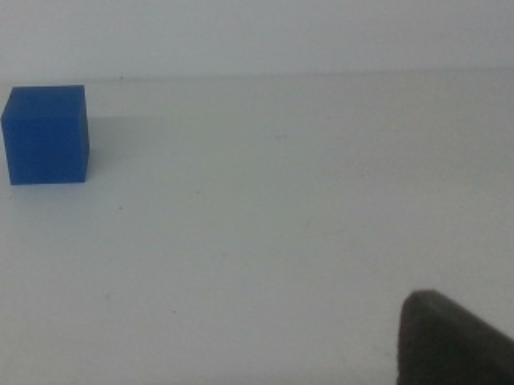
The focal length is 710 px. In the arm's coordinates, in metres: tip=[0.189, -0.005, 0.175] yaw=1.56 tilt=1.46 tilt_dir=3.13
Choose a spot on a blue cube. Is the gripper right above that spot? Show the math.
Blue cube: pixel (46, 134)
Where the gripper would land: below the picture
Offset right in the picture ≈ -0.085 m
Offset up in the picture ≈ 0.339 m
Picture right, in the arm's axes = (cos(yaw), sin(yaw)) = (cos(1.56), sin(1.56)) = (0.011, 1.000)
Picture up, in the arm's axes = (-sin(yaw), cos(yaw)) = (-1.000, 0.011)
Move = offset right * picture right + offset up * picture up = -0.085 * (0.011, 1.000) + 0.339 * (-1.000, 0.011) = (-0.340, -0.081) m
New position = tip + move = (0.189, -0.005) + (-0.340, -0.081) = (-0.151, -0.086) m
Distance to move = sqrt((-0.340)^2 + (-0.081)^2) = 0.350 m
Lined up (within 0.02 m)? 0.350 >= 0.02, so no
